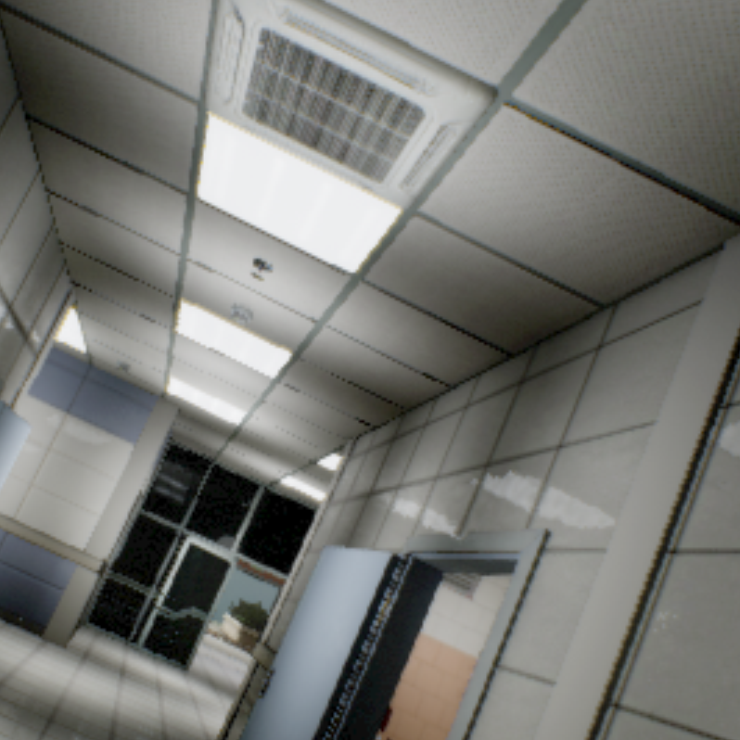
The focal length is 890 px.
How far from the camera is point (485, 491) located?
179 inches

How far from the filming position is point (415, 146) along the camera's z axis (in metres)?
3.46

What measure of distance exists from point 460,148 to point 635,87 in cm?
80

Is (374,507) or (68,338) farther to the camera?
(68,338)

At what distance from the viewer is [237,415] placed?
10.1 m

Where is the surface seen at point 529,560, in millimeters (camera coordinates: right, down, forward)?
(612, 768, 3579)

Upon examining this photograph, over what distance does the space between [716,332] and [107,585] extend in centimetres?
1229

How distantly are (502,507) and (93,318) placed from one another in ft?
18.3

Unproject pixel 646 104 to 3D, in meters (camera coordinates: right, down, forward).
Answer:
(0.81, -0.78, 2.89)

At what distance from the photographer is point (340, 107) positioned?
3.41 meters

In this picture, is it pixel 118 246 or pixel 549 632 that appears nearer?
pixel 549 632

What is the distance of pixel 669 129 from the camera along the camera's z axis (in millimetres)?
2958

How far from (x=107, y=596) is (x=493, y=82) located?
12322 millimetres

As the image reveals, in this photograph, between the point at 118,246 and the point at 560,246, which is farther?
the point at 118,246

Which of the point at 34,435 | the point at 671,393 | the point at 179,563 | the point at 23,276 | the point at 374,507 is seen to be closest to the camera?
the point at 671,393

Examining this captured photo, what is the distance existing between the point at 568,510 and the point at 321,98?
183 centimetres

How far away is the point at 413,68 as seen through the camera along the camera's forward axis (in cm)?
308

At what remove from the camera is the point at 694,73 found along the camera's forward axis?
2709mm

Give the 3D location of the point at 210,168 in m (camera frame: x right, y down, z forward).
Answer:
(-0.82, -0.98, 4.45)

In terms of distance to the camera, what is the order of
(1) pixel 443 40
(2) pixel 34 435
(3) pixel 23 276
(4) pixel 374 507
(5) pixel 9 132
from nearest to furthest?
(1) pixel 443 40 < (5) pixel 9 132 < (3) pixel 23 276 < (4) pixel 374 507 < (2) pixel 34 435

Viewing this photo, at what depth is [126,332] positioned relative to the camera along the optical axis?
8.48 m

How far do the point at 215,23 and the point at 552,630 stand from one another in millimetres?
2478

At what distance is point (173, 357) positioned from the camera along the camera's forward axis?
8677 millimetres
